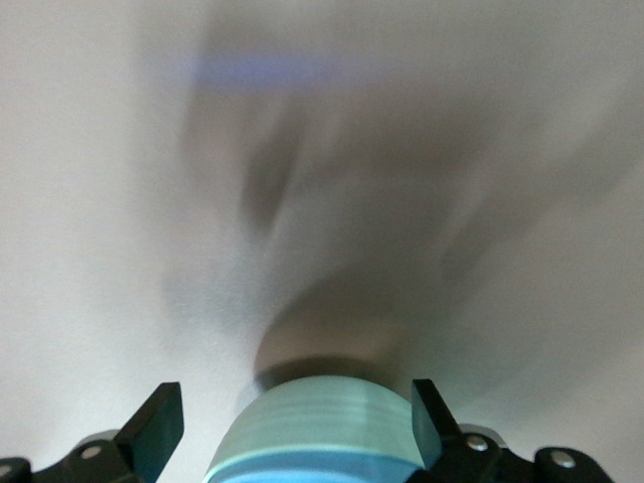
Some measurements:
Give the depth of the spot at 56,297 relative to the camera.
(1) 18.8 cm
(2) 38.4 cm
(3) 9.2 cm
(1) 18.8 cm
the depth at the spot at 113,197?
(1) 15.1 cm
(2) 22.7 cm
(1) 15.1 cm
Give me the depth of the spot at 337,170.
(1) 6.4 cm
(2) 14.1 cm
(2) 14.1 cm
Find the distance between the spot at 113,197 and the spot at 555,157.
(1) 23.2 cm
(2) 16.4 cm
(2) 16.4 cm
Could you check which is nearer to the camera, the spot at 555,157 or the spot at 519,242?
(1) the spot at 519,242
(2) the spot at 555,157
(2) the spot at 555,157
